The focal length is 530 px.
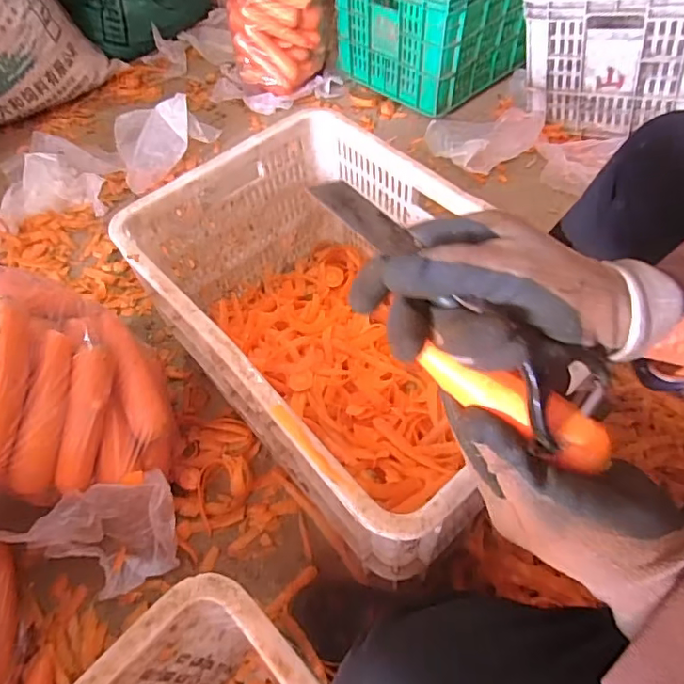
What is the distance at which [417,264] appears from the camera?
26.8 centimetres

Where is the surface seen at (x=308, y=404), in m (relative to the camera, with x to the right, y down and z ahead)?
(-0.043, 0.075, 0.662)

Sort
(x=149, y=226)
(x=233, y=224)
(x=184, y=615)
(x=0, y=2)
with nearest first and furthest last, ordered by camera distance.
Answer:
(x=184, y=615), (x=149, y=226), (x=233, y=224), (x=0, y=2)

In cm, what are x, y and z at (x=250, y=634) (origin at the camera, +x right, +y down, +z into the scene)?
(-6.5, 20.5, 38.9)

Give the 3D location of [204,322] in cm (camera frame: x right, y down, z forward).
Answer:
(-14.3, -2.2, 54.6)

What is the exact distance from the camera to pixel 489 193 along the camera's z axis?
102.3cm

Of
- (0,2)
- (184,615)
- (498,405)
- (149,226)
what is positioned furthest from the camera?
(0,2)

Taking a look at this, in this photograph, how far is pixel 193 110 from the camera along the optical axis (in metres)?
1.233

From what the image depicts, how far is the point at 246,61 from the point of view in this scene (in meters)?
1.187

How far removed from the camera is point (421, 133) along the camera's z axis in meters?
1.129

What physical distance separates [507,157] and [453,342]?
2.927 ft

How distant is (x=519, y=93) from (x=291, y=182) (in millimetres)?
697

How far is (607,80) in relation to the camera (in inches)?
37.79

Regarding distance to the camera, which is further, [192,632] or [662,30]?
[662,30]

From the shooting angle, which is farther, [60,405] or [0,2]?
[0,2]

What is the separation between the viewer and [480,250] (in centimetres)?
27.1

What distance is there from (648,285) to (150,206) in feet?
1.891

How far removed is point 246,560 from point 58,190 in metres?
0.785

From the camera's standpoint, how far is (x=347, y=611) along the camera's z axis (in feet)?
1.981

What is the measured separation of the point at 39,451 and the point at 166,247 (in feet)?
0.975

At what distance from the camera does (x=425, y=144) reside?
109.4cm

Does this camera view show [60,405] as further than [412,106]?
No

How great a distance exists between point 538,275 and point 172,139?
99.6cm
